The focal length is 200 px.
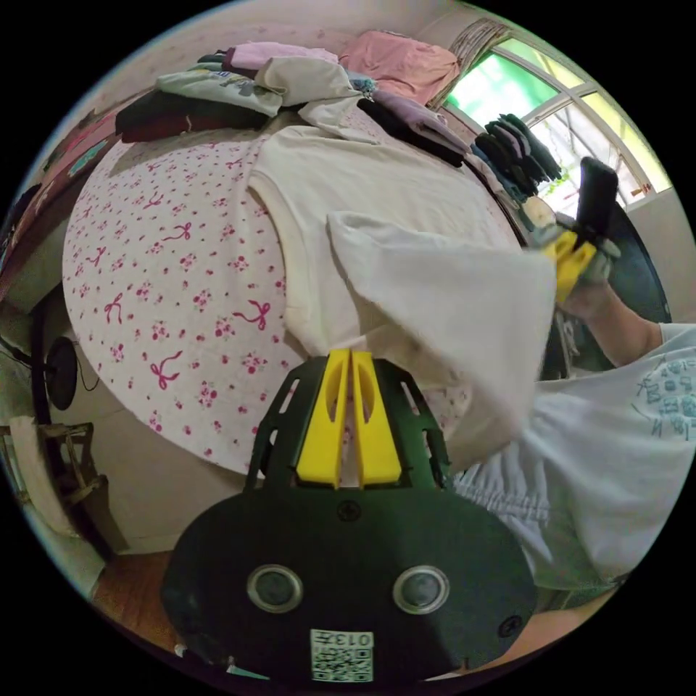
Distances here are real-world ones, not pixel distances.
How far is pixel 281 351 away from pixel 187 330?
82mm

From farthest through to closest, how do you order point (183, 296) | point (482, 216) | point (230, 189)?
1. point (482, 216)
2. point (230, 189)
3. point (183, 296)

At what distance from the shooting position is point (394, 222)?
0.810 feet

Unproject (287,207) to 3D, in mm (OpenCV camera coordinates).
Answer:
(-70, -162, 189)

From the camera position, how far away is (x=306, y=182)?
20.8cm

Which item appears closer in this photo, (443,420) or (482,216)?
(443,420)

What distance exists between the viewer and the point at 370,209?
9.25 inches

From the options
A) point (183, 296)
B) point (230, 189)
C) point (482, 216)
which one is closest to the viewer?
point (183, 296)

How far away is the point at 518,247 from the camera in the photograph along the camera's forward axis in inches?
21.55

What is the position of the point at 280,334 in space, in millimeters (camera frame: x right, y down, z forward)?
(-58, -14, 164)

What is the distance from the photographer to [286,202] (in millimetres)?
189

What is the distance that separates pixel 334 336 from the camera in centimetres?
18.3

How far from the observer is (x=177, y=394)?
0.396 ft

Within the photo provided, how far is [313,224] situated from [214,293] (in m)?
0.128

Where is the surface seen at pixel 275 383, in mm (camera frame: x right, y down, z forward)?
(-59, 25, 155)

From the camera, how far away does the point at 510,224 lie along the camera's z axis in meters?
0.601

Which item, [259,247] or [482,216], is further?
[482,216]

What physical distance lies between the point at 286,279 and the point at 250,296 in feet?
0.120

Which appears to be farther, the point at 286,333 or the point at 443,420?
the point at 443,420

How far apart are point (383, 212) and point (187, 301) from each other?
263mm

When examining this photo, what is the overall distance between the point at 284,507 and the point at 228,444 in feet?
0.381

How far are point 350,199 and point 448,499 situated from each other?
0.305m

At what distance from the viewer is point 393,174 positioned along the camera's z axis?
29.3cm
